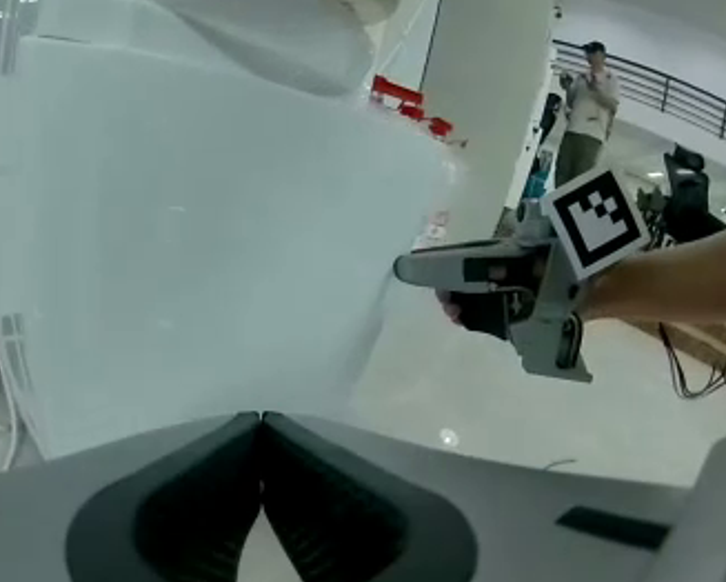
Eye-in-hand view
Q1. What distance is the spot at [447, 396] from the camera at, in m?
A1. 0.696

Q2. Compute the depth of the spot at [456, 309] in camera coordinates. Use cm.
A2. 33.3

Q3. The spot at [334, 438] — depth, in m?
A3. 0.096

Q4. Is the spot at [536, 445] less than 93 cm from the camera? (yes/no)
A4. Yes.

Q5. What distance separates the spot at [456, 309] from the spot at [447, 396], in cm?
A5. 41.9

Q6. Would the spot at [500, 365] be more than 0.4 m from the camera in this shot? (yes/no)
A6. Yes.

